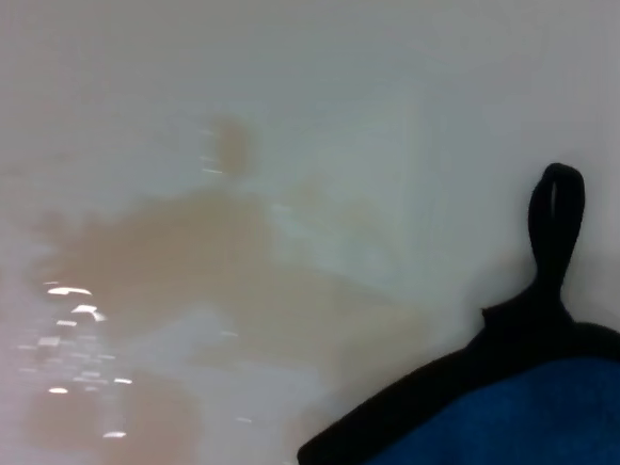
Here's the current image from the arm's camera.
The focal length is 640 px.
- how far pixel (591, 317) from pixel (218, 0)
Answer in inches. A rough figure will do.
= 7
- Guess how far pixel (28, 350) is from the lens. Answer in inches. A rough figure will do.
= 9
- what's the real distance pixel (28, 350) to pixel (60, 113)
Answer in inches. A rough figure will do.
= 3
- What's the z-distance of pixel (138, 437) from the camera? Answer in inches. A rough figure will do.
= 9
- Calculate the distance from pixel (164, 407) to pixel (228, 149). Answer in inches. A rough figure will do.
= 4
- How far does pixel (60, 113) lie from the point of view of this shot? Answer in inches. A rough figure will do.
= 9
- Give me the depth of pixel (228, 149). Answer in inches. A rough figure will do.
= 9
